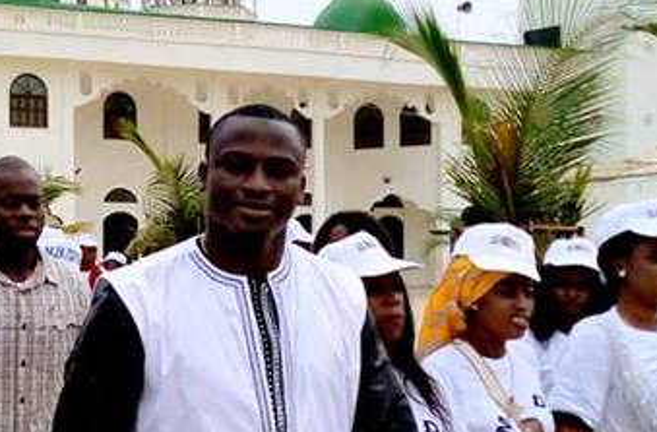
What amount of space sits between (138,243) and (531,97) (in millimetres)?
7790

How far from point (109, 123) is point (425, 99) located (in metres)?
8.92

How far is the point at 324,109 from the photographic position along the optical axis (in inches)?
1371

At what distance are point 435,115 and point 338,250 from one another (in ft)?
107

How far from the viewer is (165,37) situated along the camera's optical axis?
31898 millimetres

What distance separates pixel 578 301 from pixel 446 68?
3250 mm

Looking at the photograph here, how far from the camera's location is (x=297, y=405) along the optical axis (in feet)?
7.42

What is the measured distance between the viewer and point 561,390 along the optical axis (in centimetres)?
372

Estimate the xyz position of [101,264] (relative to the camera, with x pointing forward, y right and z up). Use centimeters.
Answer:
(1325, -238, -51)

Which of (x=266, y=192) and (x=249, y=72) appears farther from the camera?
(x=249, y=72)

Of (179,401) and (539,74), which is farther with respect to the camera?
(539,74)

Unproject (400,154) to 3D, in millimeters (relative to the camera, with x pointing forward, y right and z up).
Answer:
(37785, 2083, 1809)

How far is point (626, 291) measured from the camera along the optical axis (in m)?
3.89

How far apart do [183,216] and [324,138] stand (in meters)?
24.4

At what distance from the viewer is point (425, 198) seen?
124 feet

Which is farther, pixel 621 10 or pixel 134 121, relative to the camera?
pixel 134 121

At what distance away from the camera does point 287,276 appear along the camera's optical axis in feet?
7.79

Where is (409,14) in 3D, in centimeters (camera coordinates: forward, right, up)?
(800, 50, 124)

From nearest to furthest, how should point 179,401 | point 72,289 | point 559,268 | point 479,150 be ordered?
point 179,401, point 72,289, point 559,268, point 479,150

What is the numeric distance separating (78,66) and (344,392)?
29.9m

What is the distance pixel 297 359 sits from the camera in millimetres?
2289

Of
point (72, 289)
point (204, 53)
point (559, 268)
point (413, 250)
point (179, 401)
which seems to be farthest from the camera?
point (413, 250)

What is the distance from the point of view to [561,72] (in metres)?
7.93
